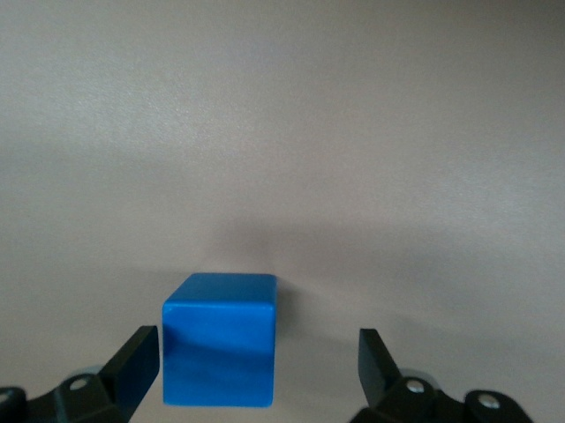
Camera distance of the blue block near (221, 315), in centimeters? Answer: 14.6 centimeters
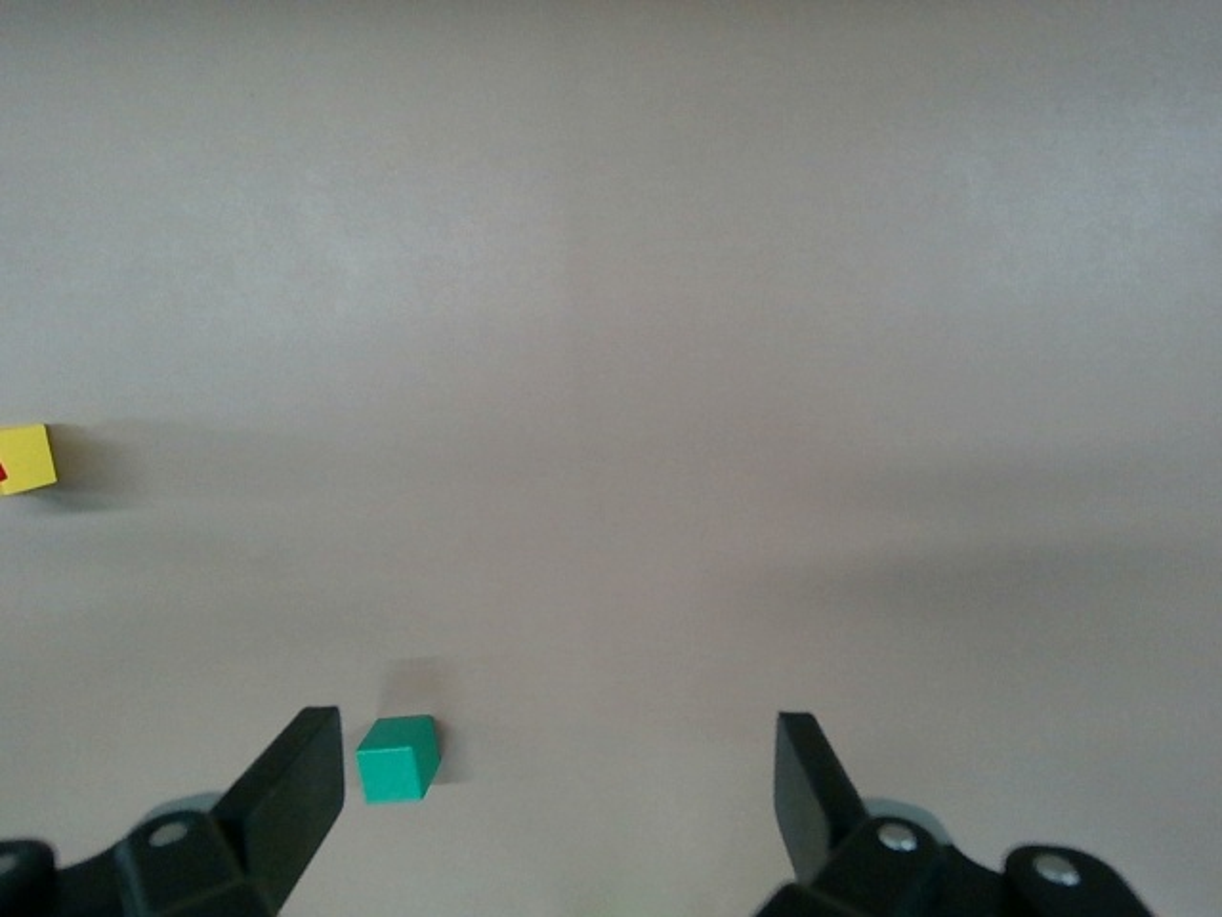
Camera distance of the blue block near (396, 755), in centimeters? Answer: 58.1 centimeters
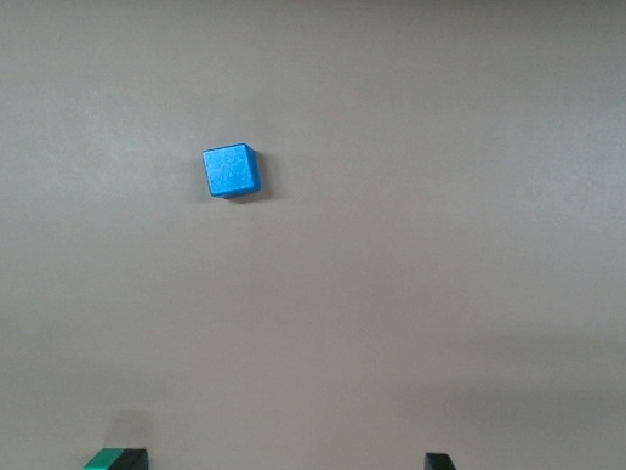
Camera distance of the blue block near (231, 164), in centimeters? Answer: 50.6 centimeters
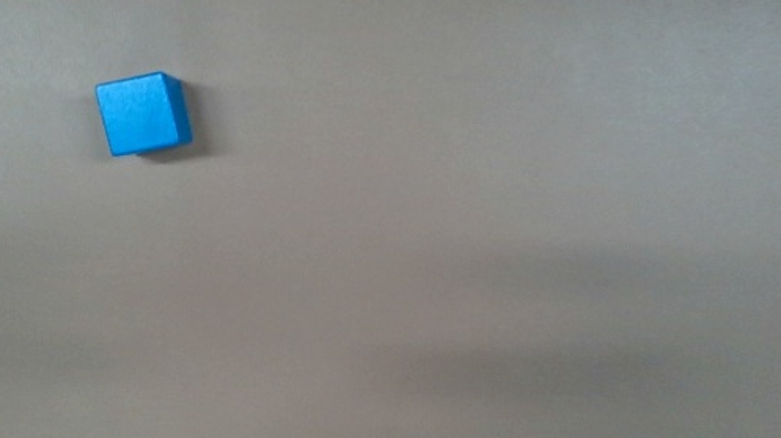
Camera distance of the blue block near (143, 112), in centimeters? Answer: 41.3 centimeters
